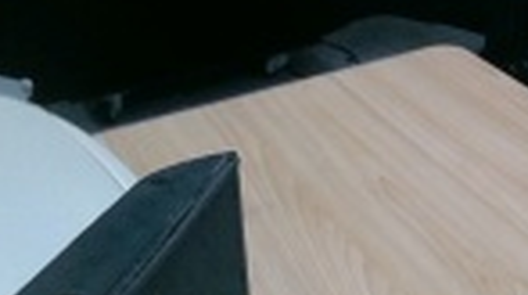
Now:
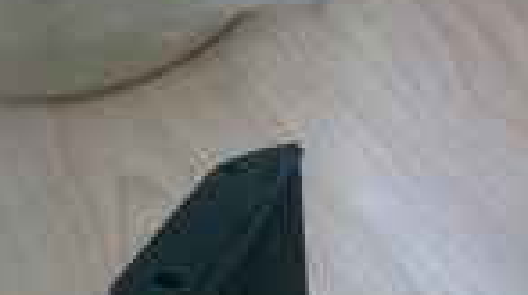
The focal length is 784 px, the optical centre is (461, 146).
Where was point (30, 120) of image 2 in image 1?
out of view
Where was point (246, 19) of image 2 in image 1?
out of view
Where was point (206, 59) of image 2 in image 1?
out of view
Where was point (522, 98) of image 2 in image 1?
out of view
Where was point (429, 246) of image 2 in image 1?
out of view
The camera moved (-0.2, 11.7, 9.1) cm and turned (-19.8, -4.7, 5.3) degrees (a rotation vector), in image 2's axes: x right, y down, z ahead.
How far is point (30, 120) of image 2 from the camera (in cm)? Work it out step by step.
Same point in image 1: out of view, so can't triangulate
Depth by eye ≈ 24.5 cm
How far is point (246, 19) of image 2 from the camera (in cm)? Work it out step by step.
Same point in image 1: out of view, so can't triangulate
Depth by eye ≈ 26.7 cm
